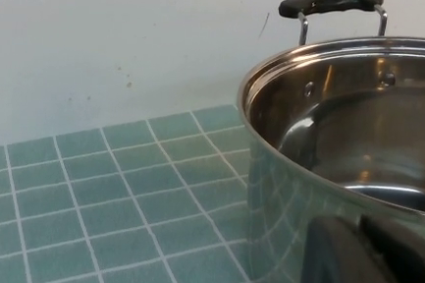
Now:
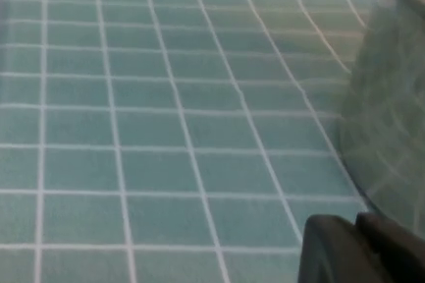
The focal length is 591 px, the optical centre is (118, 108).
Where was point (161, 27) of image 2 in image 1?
[72, 182]
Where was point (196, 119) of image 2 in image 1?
[115, 277]
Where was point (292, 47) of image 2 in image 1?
[197, 175]
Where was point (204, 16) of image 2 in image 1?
[113, 161]
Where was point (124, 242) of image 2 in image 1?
out of view
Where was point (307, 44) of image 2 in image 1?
[211, 169]
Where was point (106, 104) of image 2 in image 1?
out of view
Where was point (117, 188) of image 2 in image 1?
out of view
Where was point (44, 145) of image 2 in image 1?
out of view
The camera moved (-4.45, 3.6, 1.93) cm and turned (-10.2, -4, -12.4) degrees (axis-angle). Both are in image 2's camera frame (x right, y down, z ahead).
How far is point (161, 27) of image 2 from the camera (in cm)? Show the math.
Same point in image 1: (72, 182)
Lens distortion: small
Corrected for the turn = (72, 182) rotated by (10.2, 4, 12.4) degrees = (110, 70)
Parallax in x = 110 - 161 = -51 px
Pixels from centre = 110 - 118 = -8 px
Depth = (focal length * move right - pixels from centre * move ahead) / parallax = (591 * (-4.45) - (-8) * 1.93) / (-51) = (-2629.95 - (-15.44)) / (-51) = -2614.51 / (-51) = 51.3 cm
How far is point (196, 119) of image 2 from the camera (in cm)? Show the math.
Same point in image 1: (115, 277)
Lens distortion: small
Corrected for the turn = (115, 277) rotated by (10.2, 4, 12.4) degrees = (132, 168)
Parallax in x = 132 - 196 = -64 px
Pixels from centre = 132 - 118 = 14 px
Depth = (focal length * move right - pixels from centre * move ahead) / parallax = (591 * (-4.45) - 14 * 1.93) / (-64) = (-2629.95 - 27.02) / (-64) = -2656.97 / (-64) = 41.5 cm
